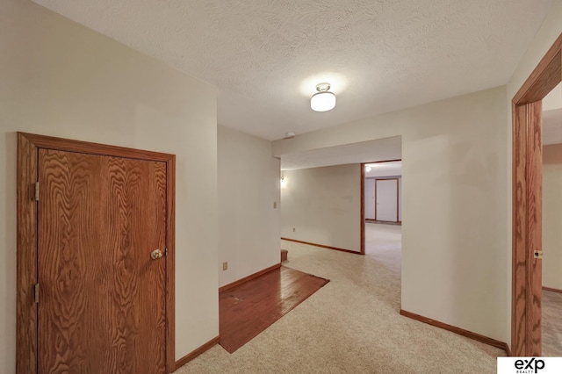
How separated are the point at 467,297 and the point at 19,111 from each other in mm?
3647

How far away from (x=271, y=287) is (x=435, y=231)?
232 centimetres

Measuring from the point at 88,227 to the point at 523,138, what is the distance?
10.6 ft

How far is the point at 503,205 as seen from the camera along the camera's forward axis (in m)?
1.79

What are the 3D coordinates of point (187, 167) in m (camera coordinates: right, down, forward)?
(-0.81, -0.17, 1.69)

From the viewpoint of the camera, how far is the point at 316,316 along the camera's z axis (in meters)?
2.29

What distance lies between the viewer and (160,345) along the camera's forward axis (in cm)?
150

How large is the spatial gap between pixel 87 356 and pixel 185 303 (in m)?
0.60

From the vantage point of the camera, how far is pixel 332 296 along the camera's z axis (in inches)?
108

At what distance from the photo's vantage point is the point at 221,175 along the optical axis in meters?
2.94

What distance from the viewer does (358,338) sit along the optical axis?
1.94 meters

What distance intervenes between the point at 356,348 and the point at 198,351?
4.73ft

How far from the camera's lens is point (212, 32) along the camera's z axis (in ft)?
4.03

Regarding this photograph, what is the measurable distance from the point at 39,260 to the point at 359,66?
2388 mm

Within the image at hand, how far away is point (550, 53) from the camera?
1.07m

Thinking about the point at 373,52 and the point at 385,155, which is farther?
the point at 385,155

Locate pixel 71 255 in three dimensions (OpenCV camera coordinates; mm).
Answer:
(-1229, 405, 1142)

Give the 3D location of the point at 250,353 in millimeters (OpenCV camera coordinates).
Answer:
(-273, 1499, 1752)

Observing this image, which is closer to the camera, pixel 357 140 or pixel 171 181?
pixel 171 181

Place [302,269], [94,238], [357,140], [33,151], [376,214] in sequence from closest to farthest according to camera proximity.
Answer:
[33,151] < [94,238] < [357,140] < [302,269] < [376,214]

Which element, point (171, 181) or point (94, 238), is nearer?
point (94, 238)

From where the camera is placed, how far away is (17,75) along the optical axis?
0.99m

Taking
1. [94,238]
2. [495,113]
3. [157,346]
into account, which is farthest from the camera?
[495,113]
